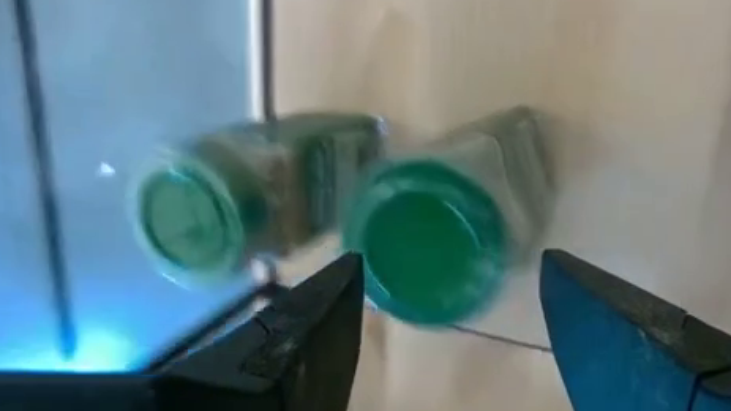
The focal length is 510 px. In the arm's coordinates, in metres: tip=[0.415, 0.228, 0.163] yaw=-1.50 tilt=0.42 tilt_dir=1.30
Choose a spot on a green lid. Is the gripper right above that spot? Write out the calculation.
Green lid: pixel (425, 231)
Going straight down, the gripper lands at: (474, 248)
Gap right in the image ≈ -0.012 m
Gap up in the image ≈ 0.003 m
Image right, in the arm's axes = (cos(yaw), sin(yaw)) = (cos(-1.50), sin(-1.50)) = (0.071, -0.997)
Image up, in the arm's axes = (-sin(yaw), cos(yaw)) = (0.997, 0.071)
Move = gap right * image right + gap up * image up = -0.012 * (0.071, -0.997) + 0.003 * (0.997, 0.071) = (0.002, 0.012) m
Target = tip + move = (0.415, 0.228) + (0.002, 0.012) = (0.417, 0.240) m
Length of the move = sqrt(0.002^2 + 0.012^2) = 0.012 m
Lined up (within 0.02 m)? 0.012 < 0.02, so yes
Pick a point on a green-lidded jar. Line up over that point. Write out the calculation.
Green-lidded jar: pixel (239, 193)
Going straight down, the gripper lands at: (474, 248)
Gap right in the image ≈ -0.067 m
Gap up in the image ≈ 0.009 m
Image right, in the arm's axes = (cos(yaw), sin(yaw)) = (cos(-1.50), sin(-1.50)) = (0.071, -0.997)
Image up, in the arm's axes = (-sin(yaw), cos(yaw)) = (0.997, 0.071)
Move = gap right * image right + gap up * image up = -0.067 * (0.071, -0.997) + 0.009 * (0.997, 0.071) = (0.004, 0.067) m
Target = tip + move = (0.415, 0.228) + (0.004, 0.067) = (0.419, 0.295) m
Length of the move = sqrt(0.004^2 + 0.067^2) = 0.067 m
Lined up before the move (within 0.02 m)? 0.067 >= 0.02, so no
